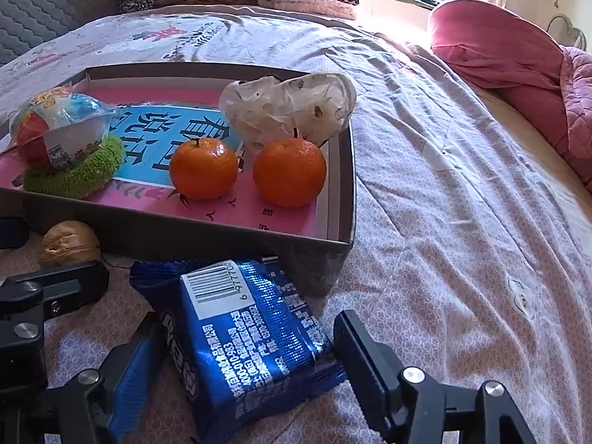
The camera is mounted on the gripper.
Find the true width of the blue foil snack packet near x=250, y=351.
5.1 cm
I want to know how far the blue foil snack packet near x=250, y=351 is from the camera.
8.8 cm
